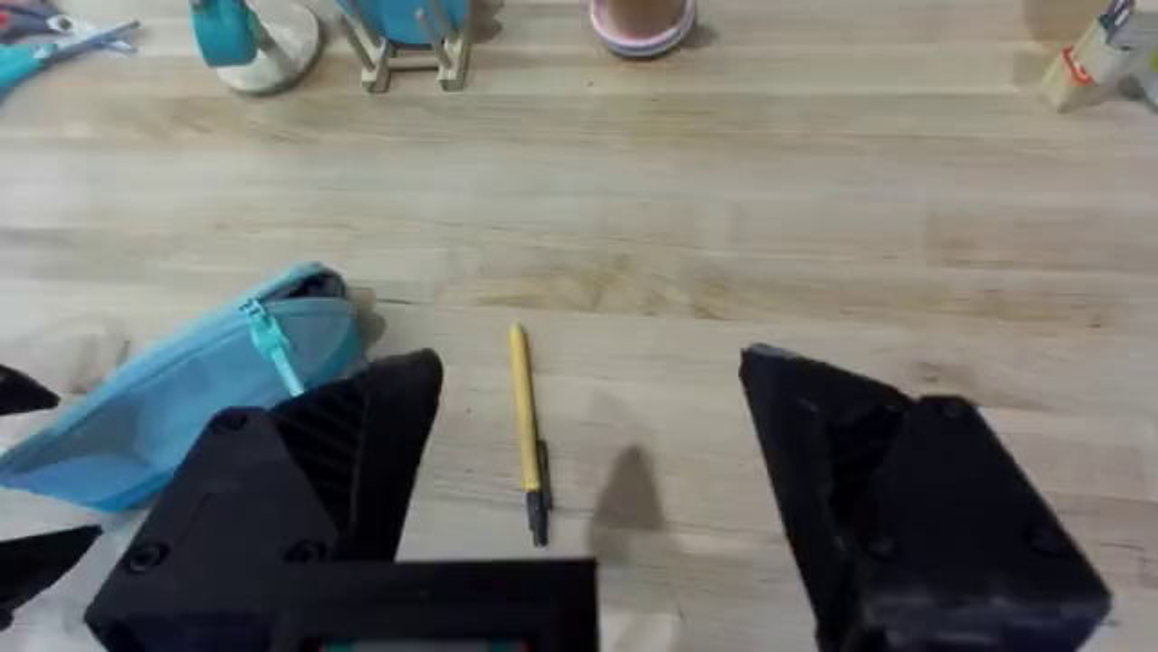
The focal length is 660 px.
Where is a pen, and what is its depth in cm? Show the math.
Location: (527, 431)
Edge pixels: (520, 324), (542, 546)
Apparent span = sqrt((542 - 520)^2 + (546 - 324)^2) = 223 px
True span ≈ 14.5 cm
Distance from the camera = focal length * true span / apparent span = 660 * 14.5 / 223 = 42.9 cm
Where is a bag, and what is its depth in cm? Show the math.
Location: (199, 392)
Edge pixels: (41, 494), (346, 296)
Apparent span = sqrt((346 - 41)^2 + (494 - 296)^2) = 364 px
True span ≈ 22.8 cm
Distance from the camera = focal length * true span / apparent span = 660 * 22.8 / 364 = 41.3 cm
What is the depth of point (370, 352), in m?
0.47
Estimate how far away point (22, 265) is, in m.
0.56
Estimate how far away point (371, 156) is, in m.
0.54
